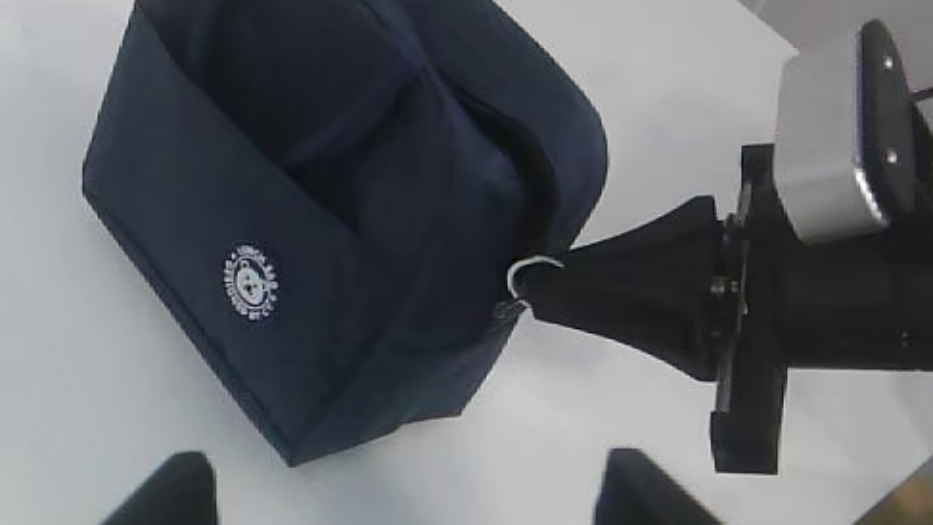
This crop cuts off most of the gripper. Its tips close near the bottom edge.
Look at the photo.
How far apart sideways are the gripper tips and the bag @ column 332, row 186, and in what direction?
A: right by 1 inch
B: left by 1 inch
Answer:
B
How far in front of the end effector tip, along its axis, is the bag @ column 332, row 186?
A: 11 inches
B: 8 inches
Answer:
A
